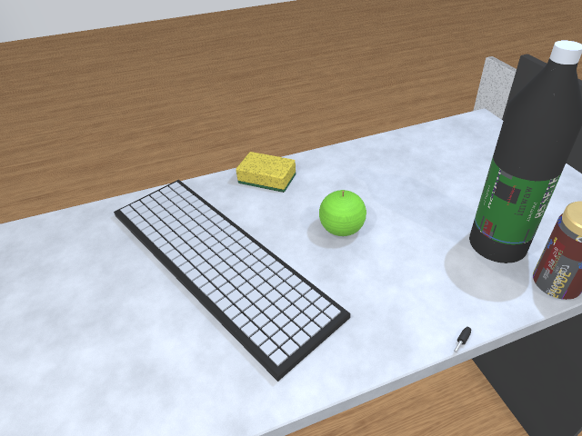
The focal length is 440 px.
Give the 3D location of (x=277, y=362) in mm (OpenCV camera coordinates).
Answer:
(-16, 176, 533)

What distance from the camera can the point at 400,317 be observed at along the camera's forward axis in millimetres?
589

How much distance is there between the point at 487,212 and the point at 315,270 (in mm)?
265

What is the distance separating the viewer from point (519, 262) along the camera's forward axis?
64.7cm

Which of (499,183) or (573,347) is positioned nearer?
(499,183)

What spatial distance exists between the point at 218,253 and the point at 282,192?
19.2cm

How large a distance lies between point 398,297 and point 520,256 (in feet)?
0.664

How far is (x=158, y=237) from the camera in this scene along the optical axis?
713 millimetres

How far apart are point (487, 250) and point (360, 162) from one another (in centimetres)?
31.5

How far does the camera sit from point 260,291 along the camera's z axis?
0.617 metres

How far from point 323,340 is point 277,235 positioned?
0.214m

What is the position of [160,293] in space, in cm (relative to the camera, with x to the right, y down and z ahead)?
(-18.9, 11.0, 64.7)

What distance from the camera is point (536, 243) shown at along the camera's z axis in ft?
2.213

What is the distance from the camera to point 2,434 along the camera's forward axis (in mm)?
509

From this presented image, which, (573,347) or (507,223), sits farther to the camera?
(573,347)

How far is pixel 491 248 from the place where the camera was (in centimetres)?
64.2

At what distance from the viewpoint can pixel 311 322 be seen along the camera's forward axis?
0.572 metres

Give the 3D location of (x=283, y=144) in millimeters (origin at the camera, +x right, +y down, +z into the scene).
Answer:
(-45, -434, 2603)

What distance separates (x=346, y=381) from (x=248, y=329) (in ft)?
0.462

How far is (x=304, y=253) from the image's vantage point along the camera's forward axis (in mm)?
689
